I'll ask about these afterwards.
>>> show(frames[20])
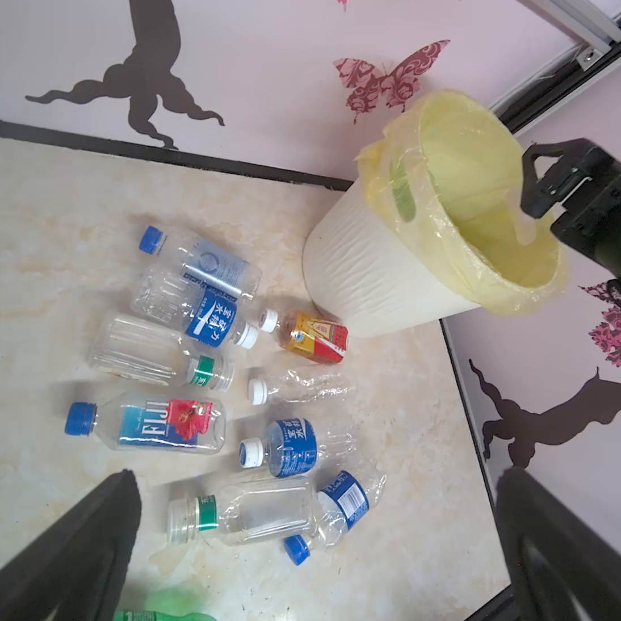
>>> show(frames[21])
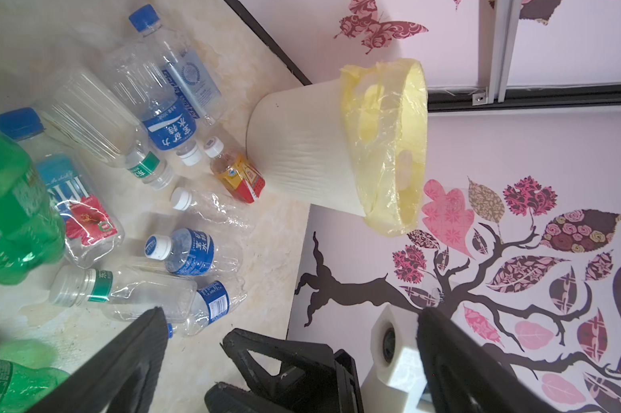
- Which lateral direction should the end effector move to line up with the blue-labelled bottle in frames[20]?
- left
